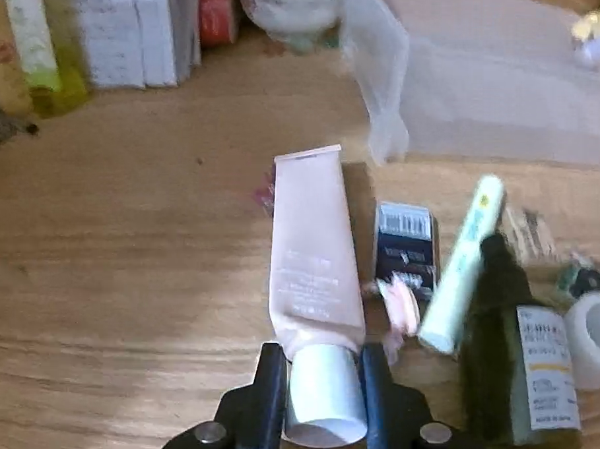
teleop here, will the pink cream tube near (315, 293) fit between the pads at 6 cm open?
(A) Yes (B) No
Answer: A
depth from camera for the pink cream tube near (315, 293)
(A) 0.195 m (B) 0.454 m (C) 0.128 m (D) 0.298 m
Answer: C
